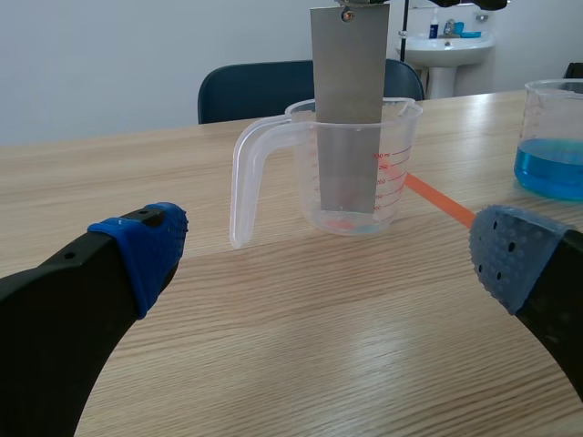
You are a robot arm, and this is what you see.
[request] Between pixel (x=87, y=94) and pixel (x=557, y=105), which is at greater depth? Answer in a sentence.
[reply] The farther one is pixel (x=87, y=94).
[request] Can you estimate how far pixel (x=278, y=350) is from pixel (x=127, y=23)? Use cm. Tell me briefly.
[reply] Best guess: 123.3 centimetres.
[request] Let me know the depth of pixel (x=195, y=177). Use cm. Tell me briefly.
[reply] Roughly 38.9 centimetres from the viewpoint.
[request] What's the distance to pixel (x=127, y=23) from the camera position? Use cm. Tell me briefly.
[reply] 107.8 centimetres, roughly.
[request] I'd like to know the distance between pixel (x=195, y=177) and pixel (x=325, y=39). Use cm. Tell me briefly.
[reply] Roughly 21.9 centimetres.
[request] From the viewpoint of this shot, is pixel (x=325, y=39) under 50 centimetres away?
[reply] yep
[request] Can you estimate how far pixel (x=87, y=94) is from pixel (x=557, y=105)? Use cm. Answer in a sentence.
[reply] I'd say 124.4 centimetres.
